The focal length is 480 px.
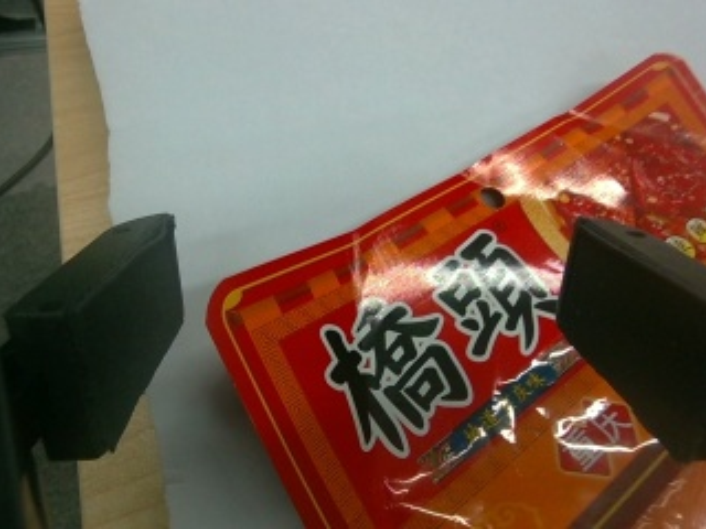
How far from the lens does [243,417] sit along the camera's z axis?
111mm

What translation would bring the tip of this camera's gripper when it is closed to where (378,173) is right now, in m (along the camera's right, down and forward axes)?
(0.006, -0.024, 0.039)

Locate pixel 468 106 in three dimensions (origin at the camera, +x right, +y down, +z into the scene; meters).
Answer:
(0.040, -0.055, 0.167)

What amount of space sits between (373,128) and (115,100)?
8.2 centimetres

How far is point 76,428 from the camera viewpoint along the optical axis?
0.067 meters

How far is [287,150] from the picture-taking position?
0.146 meters

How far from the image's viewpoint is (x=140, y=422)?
0.371 feet

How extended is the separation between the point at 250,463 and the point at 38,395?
0.177 ft

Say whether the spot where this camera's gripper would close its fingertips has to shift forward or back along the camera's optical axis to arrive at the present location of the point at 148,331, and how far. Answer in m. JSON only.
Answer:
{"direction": "back", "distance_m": 0.024}

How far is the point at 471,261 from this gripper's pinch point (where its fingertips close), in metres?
0.039

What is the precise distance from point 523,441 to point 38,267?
0.921 metres

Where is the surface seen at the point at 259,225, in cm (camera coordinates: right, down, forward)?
(-2.6, -1.1, 13.2)

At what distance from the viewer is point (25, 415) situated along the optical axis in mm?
62

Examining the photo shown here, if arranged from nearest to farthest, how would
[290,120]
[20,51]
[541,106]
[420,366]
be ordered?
[420,366], [290,120], [541,106], [20,51]

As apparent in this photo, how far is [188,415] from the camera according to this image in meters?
0.109

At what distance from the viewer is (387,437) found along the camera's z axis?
106 mm

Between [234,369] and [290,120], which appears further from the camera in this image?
[290,120]

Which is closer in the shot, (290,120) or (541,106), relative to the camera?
(290,120)

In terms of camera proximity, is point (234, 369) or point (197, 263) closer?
point (234, 369)

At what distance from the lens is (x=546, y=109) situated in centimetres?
17.3

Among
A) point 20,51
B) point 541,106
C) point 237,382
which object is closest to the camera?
point 237,382

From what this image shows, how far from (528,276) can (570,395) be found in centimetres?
3.3

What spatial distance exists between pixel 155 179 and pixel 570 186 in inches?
4.90

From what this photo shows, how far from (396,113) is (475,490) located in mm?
115

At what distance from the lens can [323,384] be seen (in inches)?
4.12

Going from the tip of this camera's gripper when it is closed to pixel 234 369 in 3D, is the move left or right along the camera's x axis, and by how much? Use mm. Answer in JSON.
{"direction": "left", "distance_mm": 25}

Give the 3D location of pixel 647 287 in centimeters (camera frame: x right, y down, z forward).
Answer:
(4.7, 0.4, 7.7)
